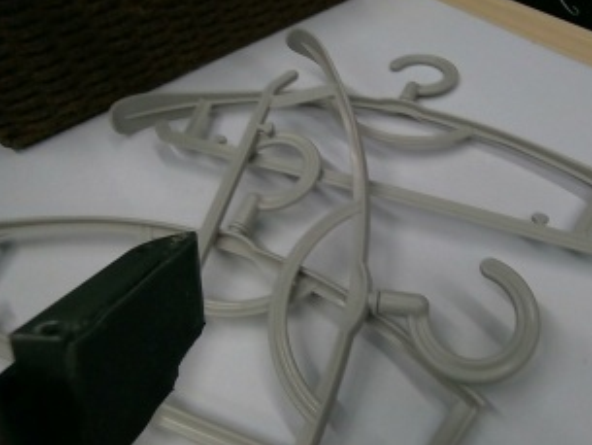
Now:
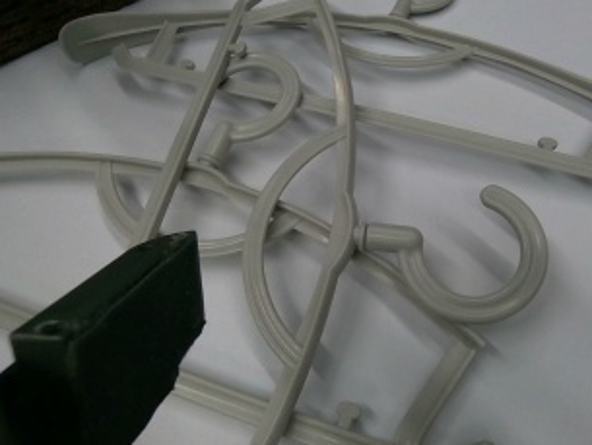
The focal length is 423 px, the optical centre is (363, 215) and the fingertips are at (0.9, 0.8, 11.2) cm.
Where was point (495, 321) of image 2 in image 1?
[494, 382]
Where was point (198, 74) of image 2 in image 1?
[230, 149]
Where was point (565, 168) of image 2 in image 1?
[556, 241]
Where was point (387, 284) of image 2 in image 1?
[397, 346]
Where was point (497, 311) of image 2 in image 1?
[495, 373]
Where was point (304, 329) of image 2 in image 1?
[322, 386]
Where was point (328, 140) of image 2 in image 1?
[346, 213]
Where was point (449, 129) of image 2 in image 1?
[453, 204]
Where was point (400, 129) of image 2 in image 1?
[409, 203]
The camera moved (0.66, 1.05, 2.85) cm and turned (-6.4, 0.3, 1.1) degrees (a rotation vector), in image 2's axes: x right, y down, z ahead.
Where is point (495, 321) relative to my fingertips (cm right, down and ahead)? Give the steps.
In image 1: (494, 382)
Lens distortion: small
Without the rotation = (494, 382) rotated by (6.4, -0.3, -1.1) degrees = (490, 327)
Parallax in y = 327 − 321 = 6 px, too small to triangulate
Depth ≈ 18.2 cm
Right of the camera = (x − centre x) × depth / focal length = (495 − 363) × 18.2 / 423 = 5.7 cm
Down from the camera = (y − centre y) × depth / focal length = (321 − 215) × 18.2 / 423 = 4.6 cm
From the fingertips = (right, down, depth) − fingertips = (5.7, 4.6, 18.2) − (0.9, 0.8, 11.2) = (4.8, 3.8, 7.0) cm
Between the fingers? no
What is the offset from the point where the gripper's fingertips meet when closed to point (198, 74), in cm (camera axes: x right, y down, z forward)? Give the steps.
In image 1: (230, 149)
Lens distortion: small
Without the rotation = (230, 149) rotated by (6.4, -0.3, -1.1) degrees = (223, 102)
Parallax in y = 102 − 74 = 28 px
Pixels from centre = 102 − 215 = -113 px
Depth = (focal length × move down − pixels from centre × move ahead) / parallax = (423 × 1.05 − (-113) × 2.85) / 28 = (444.15 − (-322.05)) / 28 = 766.2 / 28 = 27.4 cm
Right of the camera = (x − centre x) × depth / focal length = (198 − 363) × 27.4 / 423 = -10.7 cm
Down from the camera = (y − centre y) × depth / focal length = (74 − 215) × 27.4 / 423 = -9.1 cm
From the fingertips = (right, down, depth) − fingertips = (-10.7, -9.1, 27.4) − (0.9, 0.8, 11.2) = (-11.6, -9.9, 16.2) cm
Between the fingers? no
